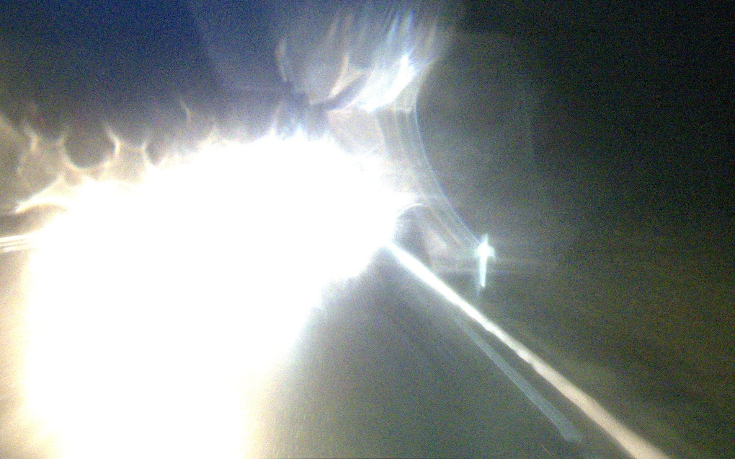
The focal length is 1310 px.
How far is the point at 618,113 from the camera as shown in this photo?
32314 millimetres

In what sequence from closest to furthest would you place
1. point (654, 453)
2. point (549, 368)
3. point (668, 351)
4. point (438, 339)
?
point (654, 453), point (549, 368), point (668, 351), point (438, 339)

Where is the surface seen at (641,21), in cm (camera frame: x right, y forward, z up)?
(670, 3181, 490)

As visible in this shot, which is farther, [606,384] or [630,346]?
[630,346]

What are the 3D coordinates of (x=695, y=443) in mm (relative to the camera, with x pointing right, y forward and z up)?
(2034, 8067, -1339)

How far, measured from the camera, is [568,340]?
14.6 m

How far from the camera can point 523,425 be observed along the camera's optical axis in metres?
9.16

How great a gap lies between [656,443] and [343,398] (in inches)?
118

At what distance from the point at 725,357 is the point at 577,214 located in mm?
23069

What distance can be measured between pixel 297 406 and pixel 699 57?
50.0 feet

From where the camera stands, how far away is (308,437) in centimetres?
850

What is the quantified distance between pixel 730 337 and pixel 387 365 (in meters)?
3.34

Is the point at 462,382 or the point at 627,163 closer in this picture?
the point at 462,382

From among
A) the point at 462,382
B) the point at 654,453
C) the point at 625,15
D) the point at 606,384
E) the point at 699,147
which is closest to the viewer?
the point at 654,453

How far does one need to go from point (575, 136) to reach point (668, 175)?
39.8ft

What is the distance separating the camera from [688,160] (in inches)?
868

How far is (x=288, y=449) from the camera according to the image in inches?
318

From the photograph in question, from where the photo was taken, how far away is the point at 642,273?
65.2 feet

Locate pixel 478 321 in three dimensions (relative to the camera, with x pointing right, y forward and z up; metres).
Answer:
(1.53, 17.59, -1.29)

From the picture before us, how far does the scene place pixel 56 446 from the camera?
7765mm

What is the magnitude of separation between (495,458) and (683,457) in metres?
1.09

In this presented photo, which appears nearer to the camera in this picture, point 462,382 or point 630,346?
point 462,382

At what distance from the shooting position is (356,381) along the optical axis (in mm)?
11295
